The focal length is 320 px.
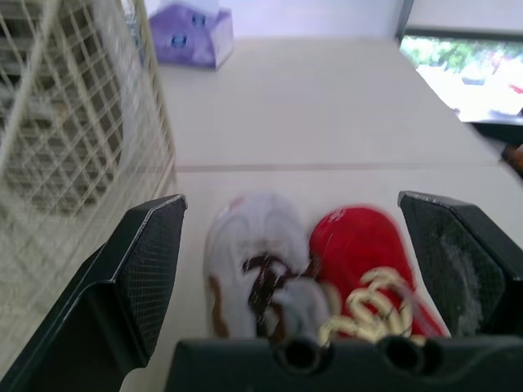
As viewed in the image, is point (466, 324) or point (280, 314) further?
point (280, 314)

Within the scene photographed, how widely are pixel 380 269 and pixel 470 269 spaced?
127mm

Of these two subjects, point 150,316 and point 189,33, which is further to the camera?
point 189,33

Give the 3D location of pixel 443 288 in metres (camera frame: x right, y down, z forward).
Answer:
(0.045, 0.023, 0.076)

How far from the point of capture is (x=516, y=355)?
4.9 centimetres

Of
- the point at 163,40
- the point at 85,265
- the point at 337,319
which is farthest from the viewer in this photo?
the point at 163,40

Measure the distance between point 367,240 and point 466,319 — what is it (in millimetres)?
142

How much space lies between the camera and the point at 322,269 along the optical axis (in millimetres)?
191

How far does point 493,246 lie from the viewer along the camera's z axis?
63 mm

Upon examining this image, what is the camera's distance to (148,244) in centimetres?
7.2

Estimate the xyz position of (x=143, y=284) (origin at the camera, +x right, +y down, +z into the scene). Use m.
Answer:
(-0.025, 0.019, 0.068)

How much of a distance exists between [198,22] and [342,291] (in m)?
0.432

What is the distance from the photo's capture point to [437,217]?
0.260ft

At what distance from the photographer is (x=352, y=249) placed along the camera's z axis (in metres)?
0.200

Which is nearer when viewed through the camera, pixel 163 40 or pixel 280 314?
pixel 280 314

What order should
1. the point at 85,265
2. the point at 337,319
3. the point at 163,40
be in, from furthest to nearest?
the point at 163,40 → the point at 337,319 → the point at 85,265

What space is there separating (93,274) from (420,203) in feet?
0.273

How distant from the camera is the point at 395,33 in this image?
2.476 feet

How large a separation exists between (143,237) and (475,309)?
73 mm

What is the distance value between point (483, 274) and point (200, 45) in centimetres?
48.0

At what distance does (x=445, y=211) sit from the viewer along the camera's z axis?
7.6 centimetres

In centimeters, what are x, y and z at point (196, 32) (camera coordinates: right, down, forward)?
(-9.1, -23.4, 44.9)

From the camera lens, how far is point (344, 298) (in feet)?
0.568
